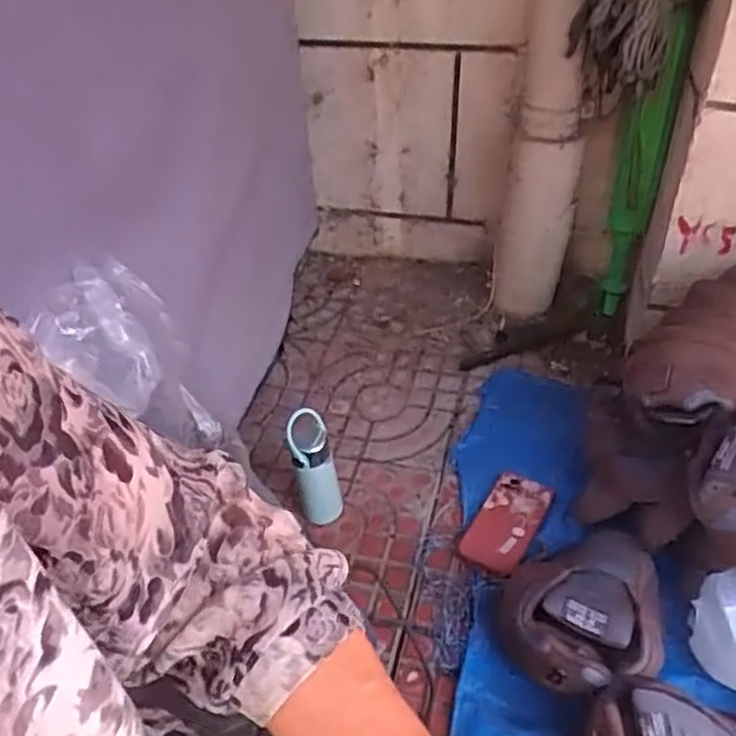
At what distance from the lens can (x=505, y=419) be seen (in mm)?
1103

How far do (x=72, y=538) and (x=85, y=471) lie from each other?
2.4cm

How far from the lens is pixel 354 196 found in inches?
60.49

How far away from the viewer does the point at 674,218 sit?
1003 millimetres

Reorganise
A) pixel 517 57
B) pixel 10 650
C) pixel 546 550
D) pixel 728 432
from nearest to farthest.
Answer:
pixel 10 650, pixel 728 432, pixel 546 550, pixel 517 57

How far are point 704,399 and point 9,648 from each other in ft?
2.37

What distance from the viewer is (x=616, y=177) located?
1.18 meters

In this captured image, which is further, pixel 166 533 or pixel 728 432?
pixel 728 432

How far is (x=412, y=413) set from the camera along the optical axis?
1145 mm

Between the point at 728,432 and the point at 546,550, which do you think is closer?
the point at 728,432

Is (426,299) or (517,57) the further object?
(426,299)

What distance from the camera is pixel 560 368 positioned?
3.903ft

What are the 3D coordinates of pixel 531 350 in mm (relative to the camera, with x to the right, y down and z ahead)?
(298, -33, 1248)

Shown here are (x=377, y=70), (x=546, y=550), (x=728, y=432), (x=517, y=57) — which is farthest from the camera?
(x=377, y=70)

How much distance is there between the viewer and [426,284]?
58.28 inches

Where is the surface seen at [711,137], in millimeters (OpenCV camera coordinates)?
(458, -308, 914)

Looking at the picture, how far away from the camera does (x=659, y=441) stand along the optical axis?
32.00 inches

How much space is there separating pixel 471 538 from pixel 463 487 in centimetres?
10.1

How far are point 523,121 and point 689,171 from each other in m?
0.34

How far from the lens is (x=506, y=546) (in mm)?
897

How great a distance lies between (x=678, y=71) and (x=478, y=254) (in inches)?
22.03

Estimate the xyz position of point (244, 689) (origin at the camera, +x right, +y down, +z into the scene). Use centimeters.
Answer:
(-5.5, 14.3, 30.4)

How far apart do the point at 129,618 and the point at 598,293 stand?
1.21 metres
